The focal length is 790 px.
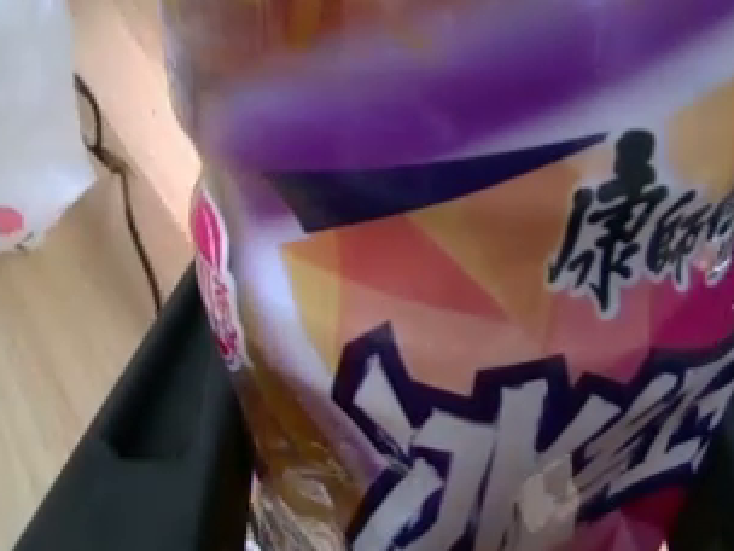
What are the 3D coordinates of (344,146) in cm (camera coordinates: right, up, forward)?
(-0.2, 1.0, 6.3)

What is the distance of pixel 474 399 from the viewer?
7.1cm

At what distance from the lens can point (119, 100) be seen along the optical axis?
2.499 feet

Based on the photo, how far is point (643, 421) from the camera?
3.01 inches

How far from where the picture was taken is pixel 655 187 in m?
0.065

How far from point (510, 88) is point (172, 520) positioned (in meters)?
0.050

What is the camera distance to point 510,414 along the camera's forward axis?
0.237 ft

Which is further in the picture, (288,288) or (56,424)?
(56,424)

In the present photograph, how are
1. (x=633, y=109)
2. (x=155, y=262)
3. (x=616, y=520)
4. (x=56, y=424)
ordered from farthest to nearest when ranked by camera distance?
1. (x=155, y=262)
2. (x=56, y=424)
3. (x=616, y=520)
4. (x=633, y=109)

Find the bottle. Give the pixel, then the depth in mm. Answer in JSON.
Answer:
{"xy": [513, 201], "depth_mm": 63}

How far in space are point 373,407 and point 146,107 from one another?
0.720 meters

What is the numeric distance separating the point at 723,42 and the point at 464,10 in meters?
0.021

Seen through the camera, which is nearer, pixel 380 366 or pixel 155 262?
pixel 380 366

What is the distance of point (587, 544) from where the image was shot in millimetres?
83

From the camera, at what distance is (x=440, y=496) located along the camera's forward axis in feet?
0.252

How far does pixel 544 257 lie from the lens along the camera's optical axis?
66mm

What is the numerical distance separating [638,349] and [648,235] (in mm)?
11

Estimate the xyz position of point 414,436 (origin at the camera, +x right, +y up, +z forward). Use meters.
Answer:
(0.004, -0.015, 0.074)
